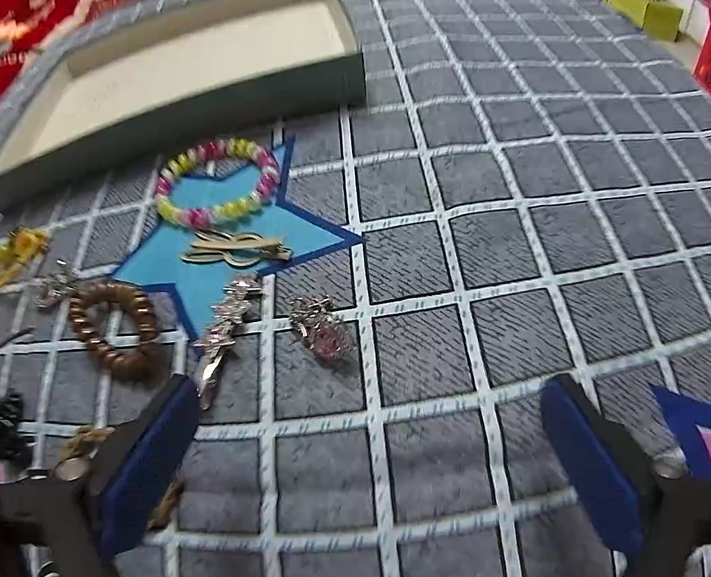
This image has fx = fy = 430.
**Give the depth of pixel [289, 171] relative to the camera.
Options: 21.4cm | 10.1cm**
21.4cm

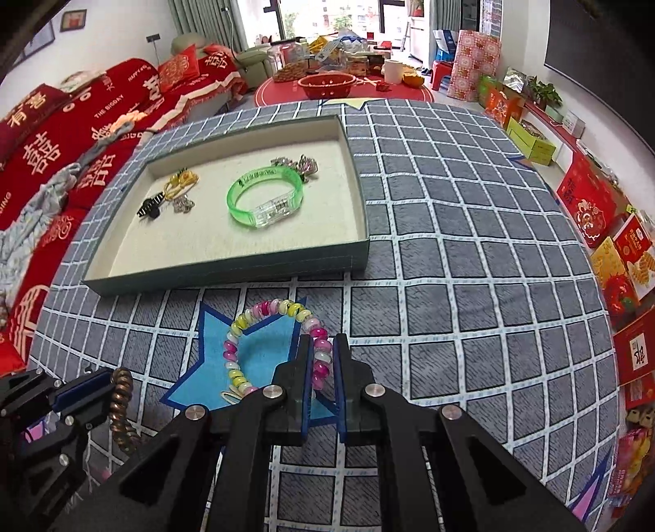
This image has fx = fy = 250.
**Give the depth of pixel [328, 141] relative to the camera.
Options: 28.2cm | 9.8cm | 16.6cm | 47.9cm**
28.2cm

